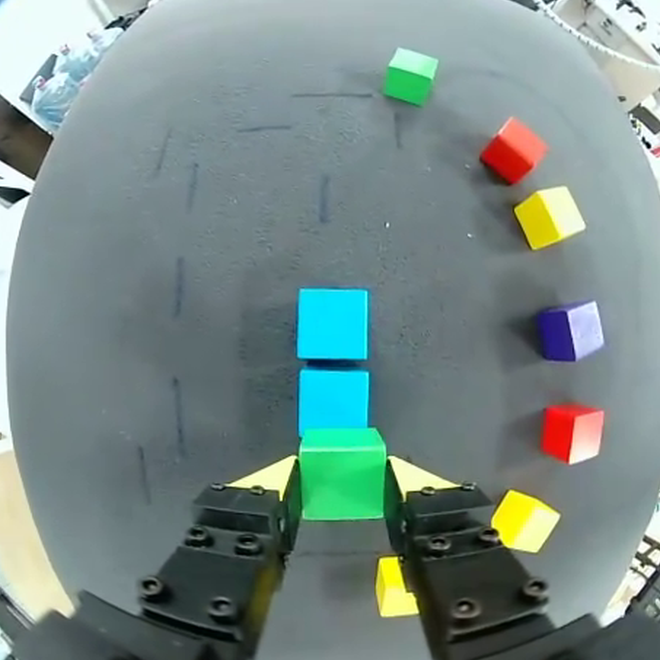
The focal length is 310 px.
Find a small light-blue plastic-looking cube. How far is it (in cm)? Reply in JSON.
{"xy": [332, 315], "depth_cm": 13.0}
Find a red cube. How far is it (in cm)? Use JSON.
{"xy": [517, 149], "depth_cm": 13.5}
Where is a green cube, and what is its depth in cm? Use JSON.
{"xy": [343, 462], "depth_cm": 9.8}
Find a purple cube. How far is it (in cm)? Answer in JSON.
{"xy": [571, 331], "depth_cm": 13.4}
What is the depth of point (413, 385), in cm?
16.1
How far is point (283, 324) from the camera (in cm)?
16.0
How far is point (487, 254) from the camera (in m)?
0.163
